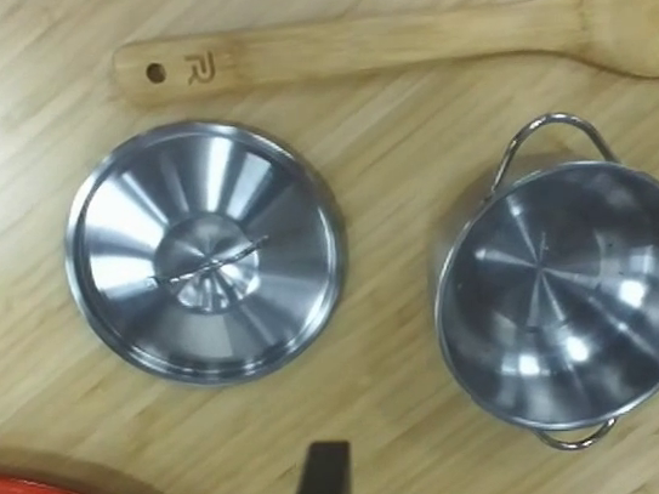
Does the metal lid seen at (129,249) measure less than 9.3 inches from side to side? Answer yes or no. Yes.
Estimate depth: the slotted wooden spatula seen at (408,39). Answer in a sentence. That's 14.3 inches.
